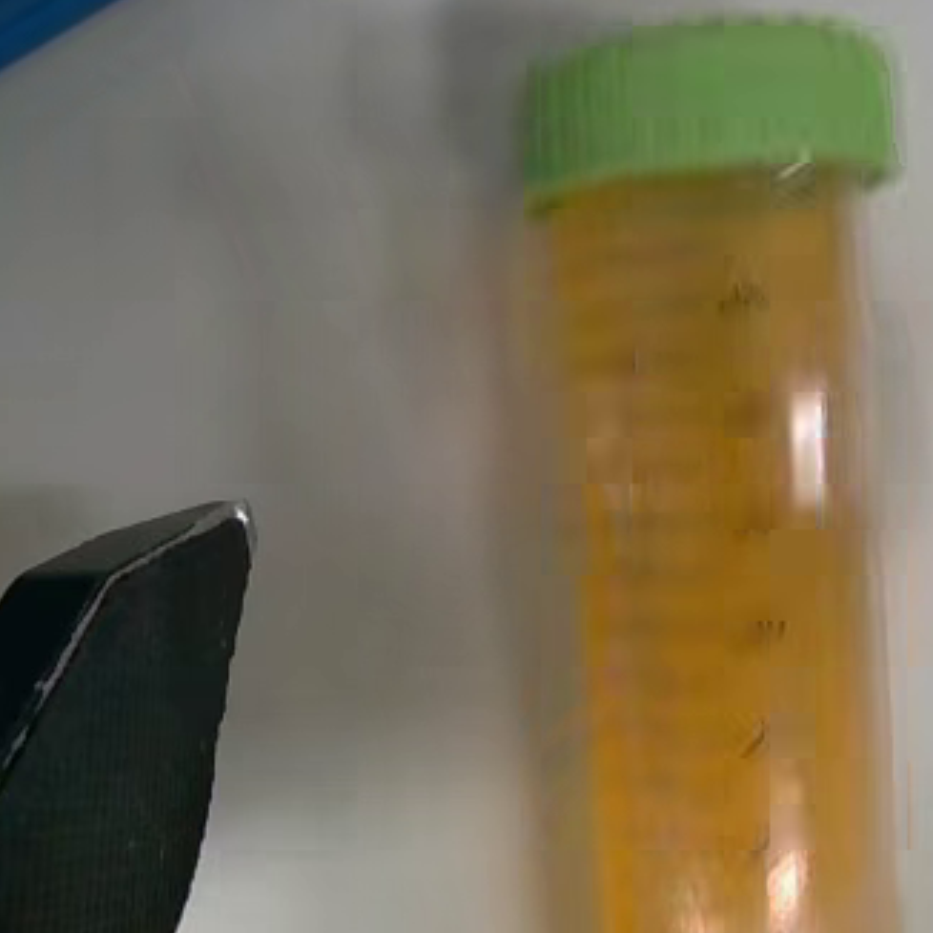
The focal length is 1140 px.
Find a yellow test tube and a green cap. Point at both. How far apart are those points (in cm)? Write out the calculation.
Yellow test tube: pixel (702, 153), depth ≈ 9.7 cm
Green cap: pixel (728, 93), depth ≈ 9.7 cm
Difference in the image plane ≈ 0.6 cm
Depth difference = 9.7 − 9.7 = 0.0 cm
Straight-line distance = √(difference in the image plane² + depth difference²) = √(0.6² + 0.0²) = 0.6 cm
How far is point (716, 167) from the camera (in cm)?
9.8
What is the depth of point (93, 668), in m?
0.070
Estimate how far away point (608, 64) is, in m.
0.100
